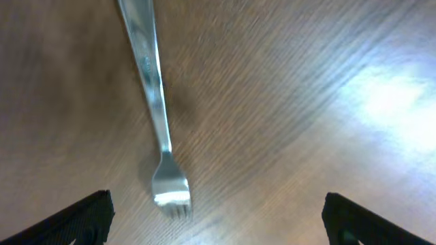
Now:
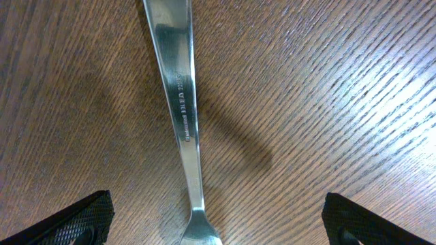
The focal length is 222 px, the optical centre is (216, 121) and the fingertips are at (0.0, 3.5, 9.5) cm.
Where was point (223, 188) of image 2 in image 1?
[187, 138]
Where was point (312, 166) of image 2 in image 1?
[256, 118]
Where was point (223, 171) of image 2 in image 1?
[186, 124]
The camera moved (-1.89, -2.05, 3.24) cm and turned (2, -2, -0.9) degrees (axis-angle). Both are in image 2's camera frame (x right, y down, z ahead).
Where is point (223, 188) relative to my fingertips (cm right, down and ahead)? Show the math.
In image 1: (187, 138)
Lens distortion: small
Corrected for the turn = (187, 138) rotated by (-2, 2, 0.9) degrees = (194, 145)
Parallax in y = 145 - 188 = -43 px
Pixels from centre = 145 - 121 = 24 px
Depth = (focal length · move down - pixels from centre · move ahead) / parallax = (222 · (-2.05) - 24 · 3.24) / (-43) = (-455.1 - 77.76) / (-43) = -532.86 / (-43) = 12.4 cm
Right of the camera = (x - centre x) · depth / focal length = (223 - 216) · 12.4 / 222 = 0.4 cm
Down from the camera = (y - centre y) · depth / focal length = (188 - 121) · 12.4 / 222 = 3.7 cm
From the fingertips = (right, down, depth) - fingertips = (0.4, 3.7, 12.4) - (0.0, 3.5, 9.5) = (0.4, 0.2, 2.9) cm
Between the fingers? no
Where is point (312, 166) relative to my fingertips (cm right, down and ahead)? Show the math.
In image 1: (256, 118)
Lens distortion: small
Corrected for the turn = (256, 118) rotated by (-2, 2, 0.9) degrees = (264, 126)
Parallax in x = 264 - 312 = -48 px
Pixels from centre = 264 - 216 = 48 px
Depth = (focal length · move right - pixels from centre · move ahead) / parallax = (222 · (-1.89) - 48 · 3.24) / (-48) = (-419.58 - 155.52) / (-48) = -575.1 / (-48) = 12.0 cm
Right of the camera = (x - centre x) · depth / focal length = (312 - 216) · 12.0 / 222 = 5.2 cm
Down from the camera = (y - centre y) · depth / focal length = (166 - 121) · 12.0 / 222 = 2.4 cm
From the fingertips = (right, down, depth) - fingertips = (5.2, 2.4, 12.0) - (0.0, 3.5, 9.5) = (5.2, -1.1, 2.5) cm
Between the fingers? no
